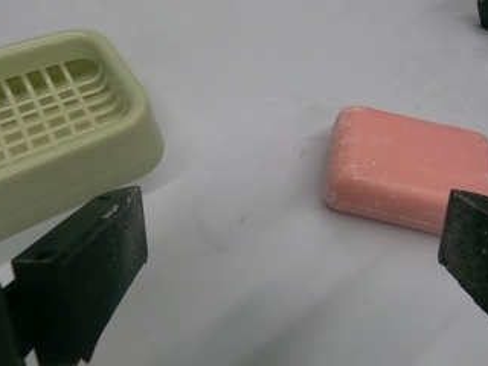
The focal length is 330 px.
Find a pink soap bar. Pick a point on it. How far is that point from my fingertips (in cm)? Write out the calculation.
Where the fingertips would meet: pixel (287, 205), depth ≈ 11.4 cm
Pink soap bar: pixel (401, 157), depth ≈ 14.8 cm
Forward = object depth − fingertip depth = 14.8 − 11.4 = 3.4 cm
Right of the fingertips ≈ 5.4 cm
Down from the fingertips ≈ -1.9 cm
Distance = √(forward² + right² + down²) = √(3.4² + 5.4² + (-1.9)²) = 6.7 cm
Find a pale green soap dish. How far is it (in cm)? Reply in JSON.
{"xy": [49, 138], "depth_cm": 15.6}
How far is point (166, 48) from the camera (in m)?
0.23
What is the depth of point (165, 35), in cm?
23.3
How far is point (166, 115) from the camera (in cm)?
19.1
